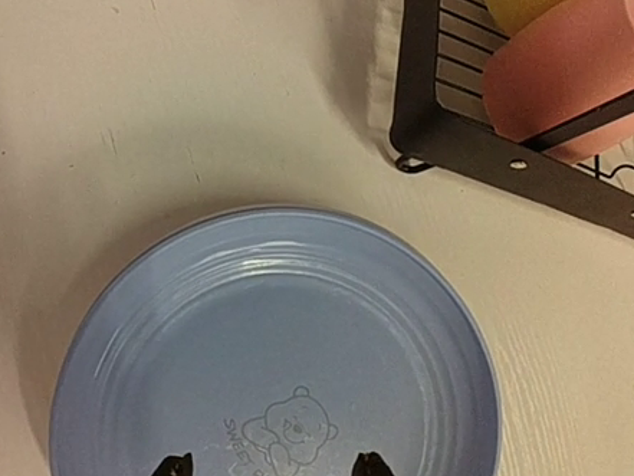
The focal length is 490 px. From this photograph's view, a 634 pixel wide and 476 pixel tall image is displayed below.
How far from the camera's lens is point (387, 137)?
270mm

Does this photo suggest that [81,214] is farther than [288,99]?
No

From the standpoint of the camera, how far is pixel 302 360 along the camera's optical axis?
0.702 feet

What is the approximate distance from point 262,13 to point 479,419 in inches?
9.76

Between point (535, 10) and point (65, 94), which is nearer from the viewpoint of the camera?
point (65, 94)

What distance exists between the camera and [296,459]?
204 millimetres

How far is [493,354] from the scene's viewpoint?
0.269 m

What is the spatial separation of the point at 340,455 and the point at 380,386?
37 millimetres

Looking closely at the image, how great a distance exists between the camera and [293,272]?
8.49 inches

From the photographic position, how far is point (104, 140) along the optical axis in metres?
0.225

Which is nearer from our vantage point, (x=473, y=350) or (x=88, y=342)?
(x=88, y=342)

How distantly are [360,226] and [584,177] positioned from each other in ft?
0.390

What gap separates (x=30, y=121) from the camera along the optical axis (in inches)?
8.46

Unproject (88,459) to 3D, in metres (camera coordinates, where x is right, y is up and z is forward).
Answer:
(-0.089, -0.089, 0.166)

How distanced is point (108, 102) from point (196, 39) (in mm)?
60

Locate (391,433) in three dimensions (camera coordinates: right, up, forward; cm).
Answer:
(3.7, -9.3, 22.0)

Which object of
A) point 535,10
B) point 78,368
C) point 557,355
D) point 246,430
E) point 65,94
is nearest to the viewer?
point 78,368

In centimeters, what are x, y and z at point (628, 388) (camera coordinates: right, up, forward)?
(23.2, -11.1, 30.1)

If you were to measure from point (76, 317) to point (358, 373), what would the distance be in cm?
13.4

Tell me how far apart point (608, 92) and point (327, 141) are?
0.147 m

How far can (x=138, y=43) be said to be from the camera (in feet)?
0.781

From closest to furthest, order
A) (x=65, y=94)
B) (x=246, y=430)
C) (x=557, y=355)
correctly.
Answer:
1. (x=246, y=430)
2. (x=65, y=94)
3. (x=557, y=355)

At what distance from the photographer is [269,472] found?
19.9 centimetres
